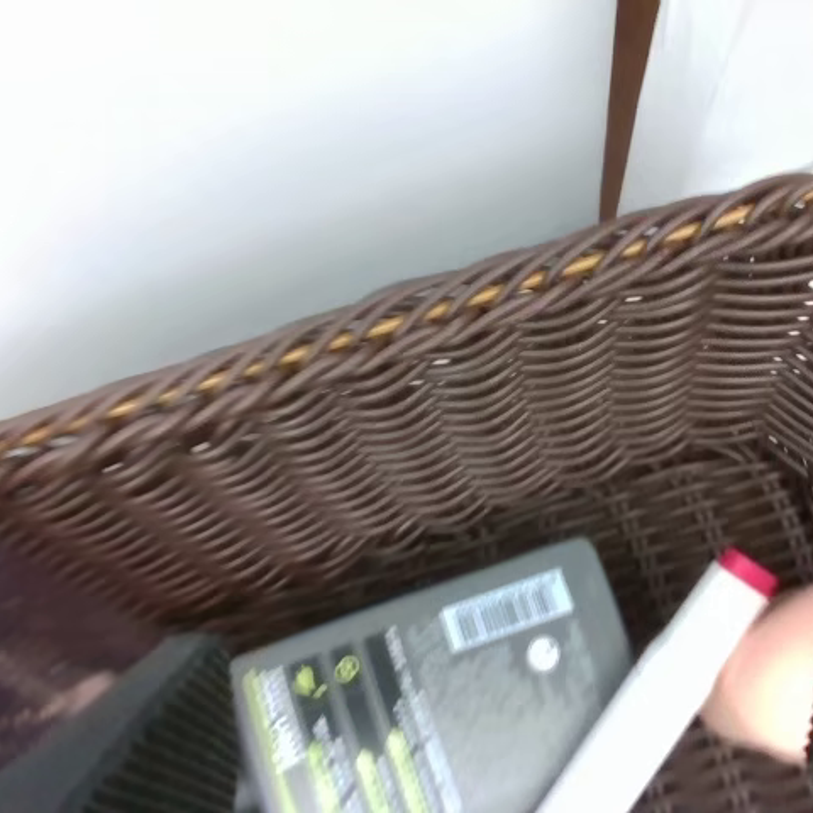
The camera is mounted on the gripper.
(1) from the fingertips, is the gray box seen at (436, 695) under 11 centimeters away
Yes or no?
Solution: no
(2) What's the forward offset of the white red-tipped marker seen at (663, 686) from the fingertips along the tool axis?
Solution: 0.089 meters
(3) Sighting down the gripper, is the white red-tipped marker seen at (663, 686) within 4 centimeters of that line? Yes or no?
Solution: no
